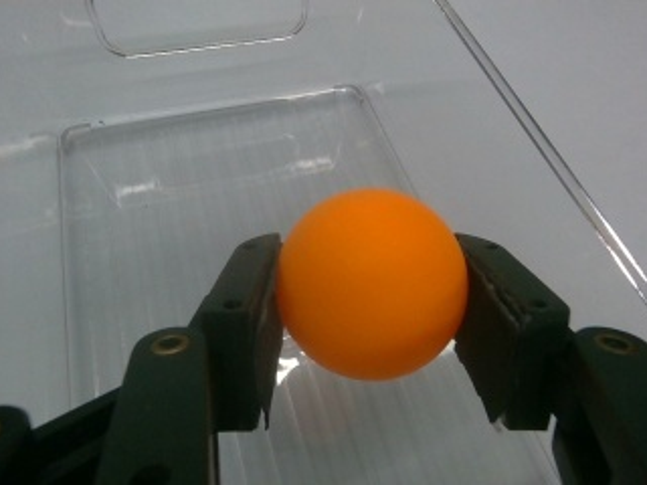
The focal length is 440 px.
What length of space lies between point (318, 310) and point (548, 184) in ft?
0.615

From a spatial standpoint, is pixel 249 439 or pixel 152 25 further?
pixel 152 25

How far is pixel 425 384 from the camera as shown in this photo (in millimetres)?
166

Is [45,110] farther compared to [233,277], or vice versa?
[45,110]

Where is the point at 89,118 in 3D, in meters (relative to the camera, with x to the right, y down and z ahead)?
(-0.115, -0.061, 0.215)

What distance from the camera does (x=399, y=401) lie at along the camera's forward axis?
0.162 metres

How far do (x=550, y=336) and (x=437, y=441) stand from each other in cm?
10.4

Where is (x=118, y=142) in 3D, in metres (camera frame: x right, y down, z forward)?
(-0.098, -0.048, 0.209)

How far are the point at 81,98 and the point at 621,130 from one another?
0.293 m

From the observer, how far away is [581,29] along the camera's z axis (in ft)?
0.956

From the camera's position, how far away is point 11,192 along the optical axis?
19.1cm

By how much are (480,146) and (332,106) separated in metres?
0.081

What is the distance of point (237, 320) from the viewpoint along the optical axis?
0.233 feet

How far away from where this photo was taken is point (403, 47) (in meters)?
0.263

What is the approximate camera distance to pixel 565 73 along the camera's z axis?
0.267 meters

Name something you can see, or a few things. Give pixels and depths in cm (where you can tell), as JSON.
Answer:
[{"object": "tray", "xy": [201, 132], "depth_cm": 21.6}, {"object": "orange ball", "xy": [371, 283]}]

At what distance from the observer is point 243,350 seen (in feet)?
0.236

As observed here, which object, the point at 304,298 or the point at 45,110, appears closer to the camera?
the point at 304,298
